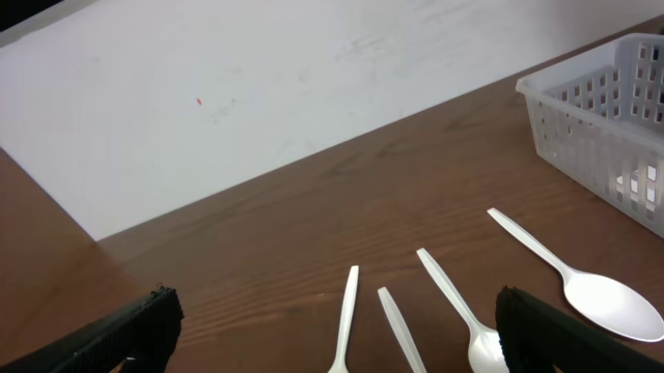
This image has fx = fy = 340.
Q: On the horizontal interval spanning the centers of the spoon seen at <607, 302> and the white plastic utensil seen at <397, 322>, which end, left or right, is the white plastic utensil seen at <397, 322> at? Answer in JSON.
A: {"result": "left"}
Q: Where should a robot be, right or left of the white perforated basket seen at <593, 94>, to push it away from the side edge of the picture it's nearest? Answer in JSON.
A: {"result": "right"}
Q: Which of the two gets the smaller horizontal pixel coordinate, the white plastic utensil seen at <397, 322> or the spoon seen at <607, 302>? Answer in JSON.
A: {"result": "the white plastic utensil"}
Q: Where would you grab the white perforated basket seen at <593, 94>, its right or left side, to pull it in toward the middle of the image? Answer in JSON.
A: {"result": "left"}
